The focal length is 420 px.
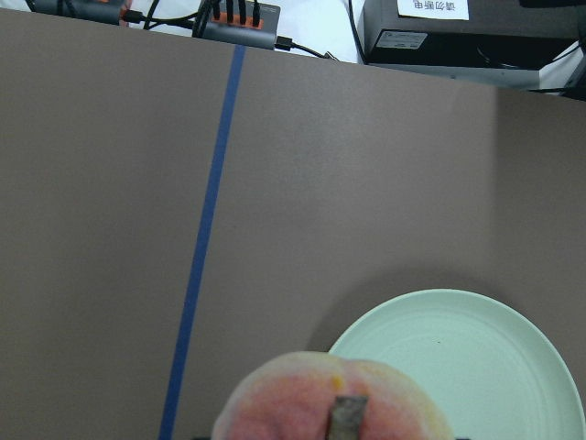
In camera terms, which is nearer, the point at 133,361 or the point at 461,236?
the point at 133,361

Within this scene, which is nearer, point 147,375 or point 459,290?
point 147,375

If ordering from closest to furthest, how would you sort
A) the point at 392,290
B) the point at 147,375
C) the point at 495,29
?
the point at 147,375 < the point at 392,290 < the point at 495,29

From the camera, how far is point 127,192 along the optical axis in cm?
36.4

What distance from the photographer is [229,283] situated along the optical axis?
0.358 metres

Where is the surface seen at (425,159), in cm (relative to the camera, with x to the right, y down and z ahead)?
(12.3, -5.5, 39.4)

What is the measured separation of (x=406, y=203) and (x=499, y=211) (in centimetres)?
8.8

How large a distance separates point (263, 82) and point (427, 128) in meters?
0.160

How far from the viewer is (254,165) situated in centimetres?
37.9

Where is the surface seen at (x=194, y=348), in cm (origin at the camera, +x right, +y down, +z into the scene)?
(-8.1, 10.7, 34.7)

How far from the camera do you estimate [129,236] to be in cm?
35.8

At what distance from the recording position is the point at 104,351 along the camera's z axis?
34.0 cm

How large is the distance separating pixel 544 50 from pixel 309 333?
43.5cm

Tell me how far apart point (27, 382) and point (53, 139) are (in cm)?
20.1

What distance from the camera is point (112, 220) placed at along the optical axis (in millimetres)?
359

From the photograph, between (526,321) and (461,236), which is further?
(461,236)

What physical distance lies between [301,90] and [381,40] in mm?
156

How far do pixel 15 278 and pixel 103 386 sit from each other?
0.114 metres

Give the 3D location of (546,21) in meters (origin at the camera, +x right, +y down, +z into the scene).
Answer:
(0.290, -0.226, 0.482)

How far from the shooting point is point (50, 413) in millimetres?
328

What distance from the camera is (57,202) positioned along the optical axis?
357 mm

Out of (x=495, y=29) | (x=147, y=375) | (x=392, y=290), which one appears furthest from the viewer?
(x=495, y=29)

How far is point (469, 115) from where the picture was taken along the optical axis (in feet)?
1.333
